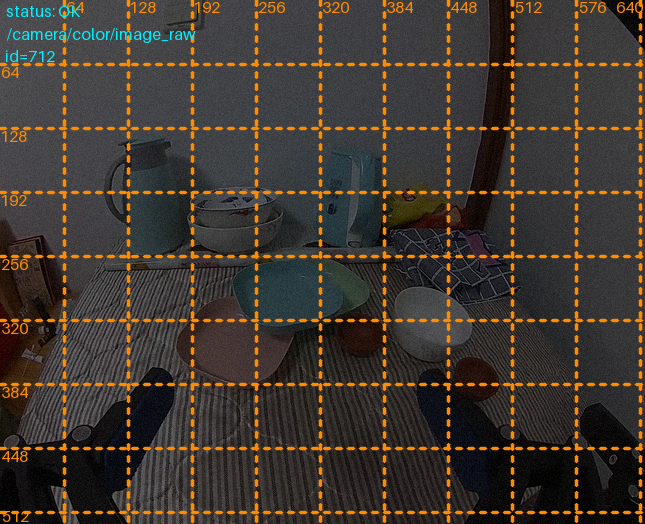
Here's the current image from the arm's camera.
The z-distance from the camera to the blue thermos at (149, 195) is 18.7 in.
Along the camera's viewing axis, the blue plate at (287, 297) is 16.4 in out.
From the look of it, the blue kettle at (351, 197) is 22.0 in from the camera.
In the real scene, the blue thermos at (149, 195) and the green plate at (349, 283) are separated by 16.0 in, point to point.
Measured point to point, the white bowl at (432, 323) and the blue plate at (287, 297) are 8.9 in apart.
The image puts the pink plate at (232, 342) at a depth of 14.6 in.
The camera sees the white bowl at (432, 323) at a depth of 16.6 in.
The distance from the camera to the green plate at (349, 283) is 19.6 in.
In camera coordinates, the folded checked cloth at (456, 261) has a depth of 22.1 in.
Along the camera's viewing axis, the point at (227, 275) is 19.9 in out.
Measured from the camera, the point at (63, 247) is 22.7 in away.
